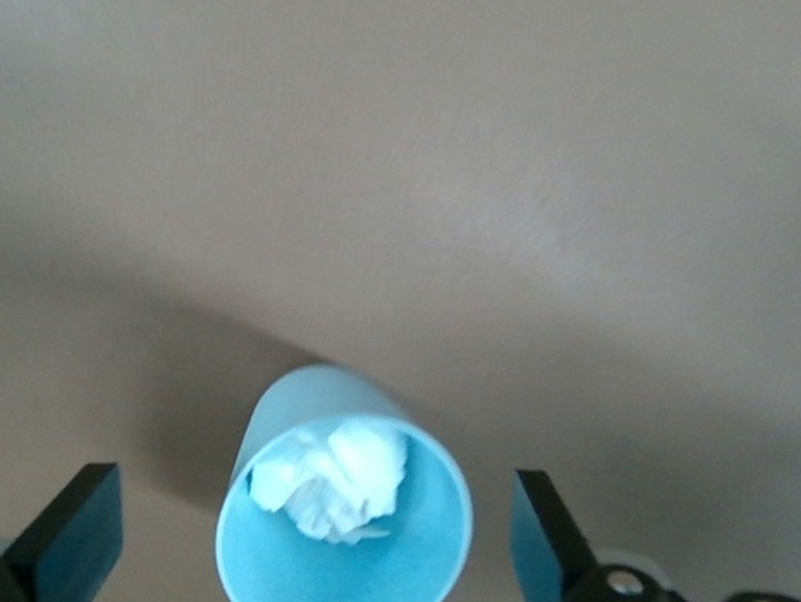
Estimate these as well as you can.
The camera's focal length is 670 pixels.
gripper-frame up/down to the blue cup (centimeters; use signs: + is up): -5.5
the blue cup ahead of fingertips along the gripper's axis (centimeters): 4.8
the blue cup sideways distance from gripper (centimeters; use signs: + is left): 0.4
